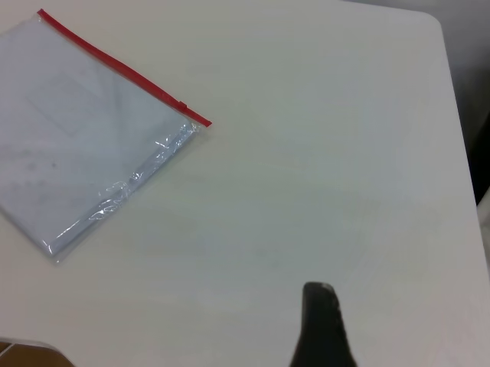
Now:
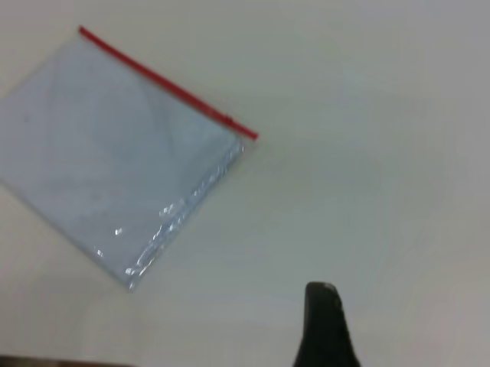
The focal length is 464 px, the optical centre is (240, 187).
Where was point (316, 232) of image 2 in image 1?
[262, 219]
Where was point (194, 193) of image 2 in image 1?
[139, 172]
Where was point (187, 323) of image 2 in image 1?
[116, 301]
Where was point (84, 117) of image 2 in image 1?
[30, 90]
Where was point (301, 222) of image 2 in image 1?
[247, 208]
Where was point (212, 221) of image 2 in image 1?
[155, 200]
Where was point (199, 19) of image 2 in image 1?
[162, 17]
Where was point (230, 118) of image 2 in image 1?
[184, 105]
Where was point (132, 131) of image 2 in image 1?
[80, 108]
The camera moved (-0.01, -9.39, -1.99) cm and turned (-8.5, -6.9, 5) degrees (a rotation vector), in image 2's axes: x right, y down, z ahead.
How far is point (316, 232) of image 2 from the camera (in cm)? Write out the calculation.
Same point in image 1: (262, 219)
Lens distortion: small
Without the rotation = (262, 219) rotated by (8.5, 6.9, -5) degrees = (318, 145)
Parallax in y = 145 − 232 = -87 px
Pixels from centre = 145 − 187 = -42 px
Depth = (focal length × move down − pixels from centre × move ahead) / parallax = (464 × (-9.39) − (-42) × (-1.99)) / (-87) = (-4356.96 − 83.58) / (-87) = -4440.54 / (-87) = 51.0 cm
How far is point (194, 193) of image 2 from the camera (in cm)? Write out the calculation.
Same point in image 1: (139, 172)
Lens distortion: small
Without the rotation = (139, 172) rotated by (8.5, 6.9, -5) degrees = (191, 110)
Parallax in y = 110 − 193 = -83 px
Pixels from centre = 110 − 187 = -77 px
Depth = (focal length × move down − pixels from centre × move ahead) / parallax = (464 × (-9.39) − (-77) × (-1.99)) / (-83) = (-4356.96 − 153.23) / (-83) = -4510.19 / (-83) = 54.3 cm
